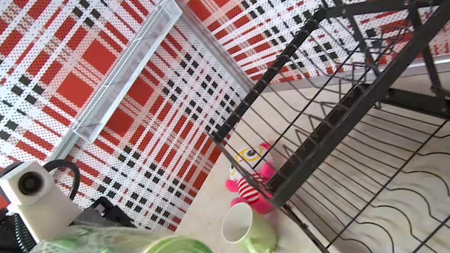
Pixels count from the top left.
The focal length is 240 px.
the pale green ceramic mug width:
0.070 m
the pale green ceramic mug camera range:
0.461 m
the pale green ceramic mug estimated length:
0.119 m
